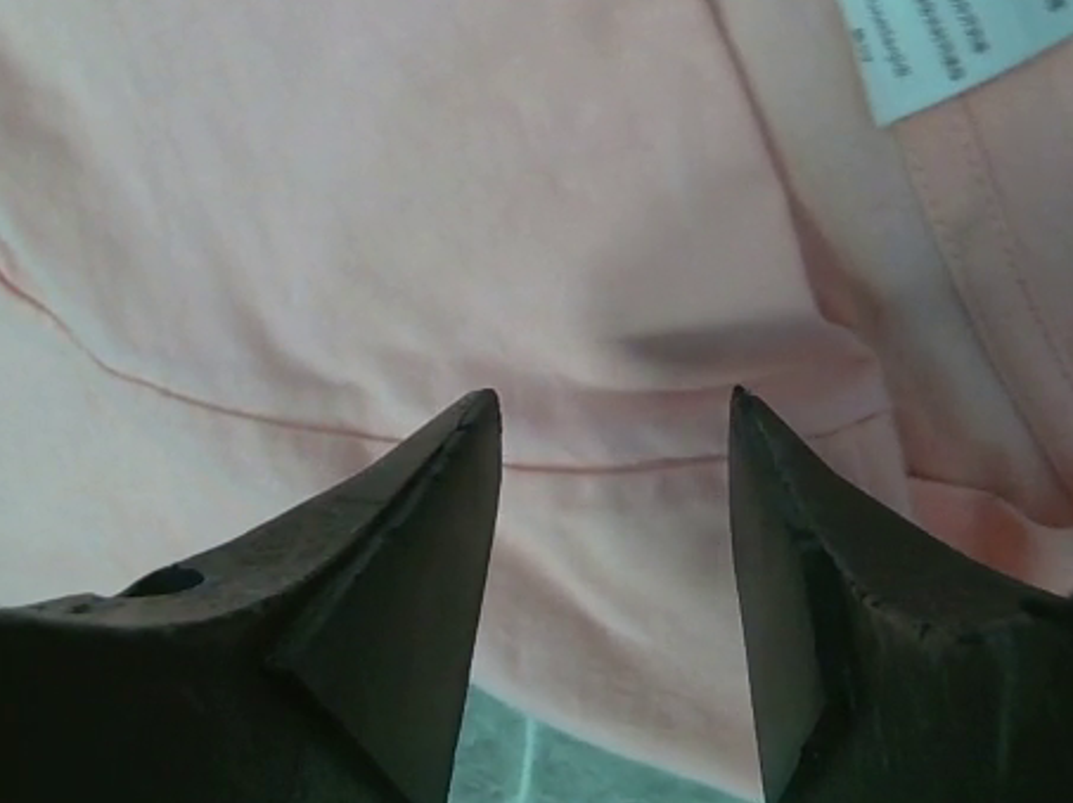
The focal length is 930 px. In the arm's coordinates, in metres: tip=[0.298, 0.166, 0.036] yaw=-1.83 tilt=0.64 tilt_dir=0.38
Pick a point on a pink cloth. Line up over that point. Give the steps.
Pink cloth: at (332, 86)
Where the gripper would land: (664, 364)
Offset right in the image ≈ -0.069 m
Offset up in the image ≈ 0.045 m
Image right, in the arm's axes = (cos(yaw), sin(yaw)) = (cos(-1.83), sin(-1.83)) = (-0.256, -0.967)
Image up, in the arm's axes = (-sin(yaw), cos(yaw)) = (0.967, -0.256)
Move = offset right × image right + offset up × image up = -0.069 × (-0.256, -0.967) + 0.045 × (0.967, -0.256) = (0.061, 0.055) m
Target = tip + move = (0.298, 0.166) + (0.061, 0.055) = (0.359, 0.221) m
Distance to move = √(0.061² + 0.055²) = 0.082 m
Lined up to begin with (within 0.02 m)? 0.082 ≥ 0.02, so no
